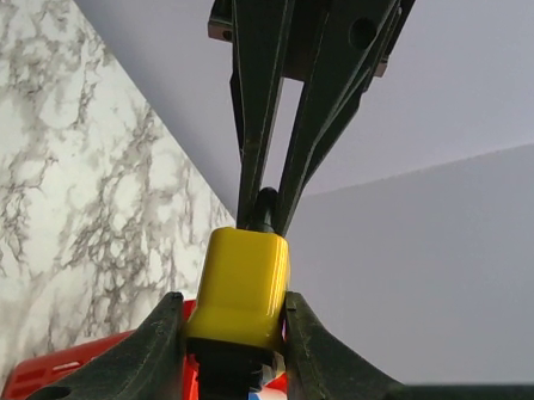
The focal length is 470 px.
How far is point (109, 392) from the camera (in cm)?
7.6
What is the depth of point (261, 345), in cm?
11.7
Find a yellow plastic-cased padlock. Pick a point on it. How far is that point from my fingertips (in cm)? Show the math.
Where the fingertips would meet: at (237, 305), depth ≈ 14.9 cm
Yellow plastic-cased padlock: at (246, 270), depth ≈ 12.8 cm
Ahead = object depth - fingertip depth = 12.8 - 14.9 = -2.1 cm
Right of the fingertips ≈ 0.3 cm
Down from the fingertips ≈ -1.2 cm
Straight-line distance = sqrt(ahead^2 + right^2 + down^2) = sqrt((-2.1)^2 + 0.3^2 + (-1.2)^2) = 2.4 cm
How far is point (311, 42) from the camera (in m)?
0.187
